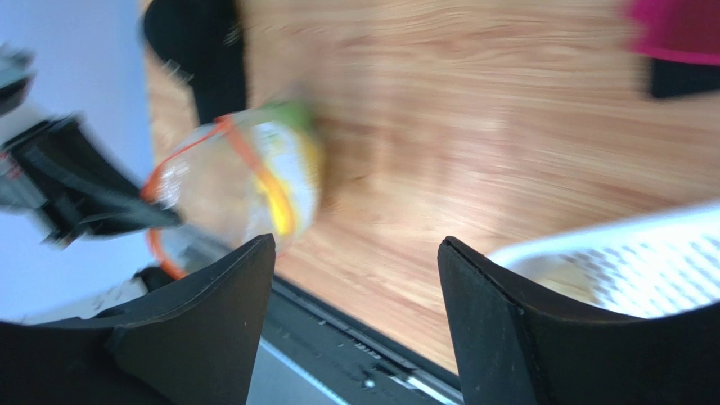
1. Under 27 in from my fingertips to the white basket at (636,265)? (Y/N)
Y
